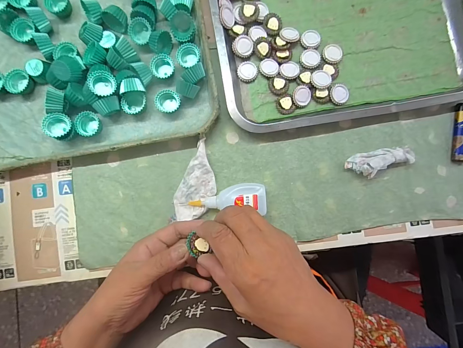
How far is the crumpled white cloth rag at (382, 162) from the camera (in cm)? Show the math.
Edge pixels: (344, 168), (414, 154)
Actual size ≈ 9.8 cm
Apparent size = √((414 − 344)² + (168 − 154)²) = 71 px
Focal length ≈ 250 px
Depth = focal length × actual size / apparent size = 250 × 9.8 / 71 = 34.5 cm
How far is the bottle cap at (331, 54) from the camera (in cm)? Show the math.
Edge pixels: (322, 54), (343, 54)
Actual size ≈ 2.9 cm
Apparent size = 343 − 322 = 21 px
Depth = focal length × actual size / apparent size = 250 × 2.9 / 21 = 34.5 cm
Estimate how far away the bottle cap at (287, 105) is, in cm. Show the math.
Edge pixels: (286, 94), (286, 114)
Actual size ≈ 2.8 cm
Apparent size = 114 − 94 = 20 px
Depth = focal length × actual size / apparent size = 250 × 2.8 / 20 = 35.0 cm
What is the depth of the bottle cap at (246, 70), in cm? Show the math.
Edge pixels: (247, 61), (247, 82)
Actual size ≈ 3.0 cm
Apparent size = 82 − 61 = 21 px
Depth = focal length × actual size / apparent size = 250 × 3.0 / 21 = 35.7 cm
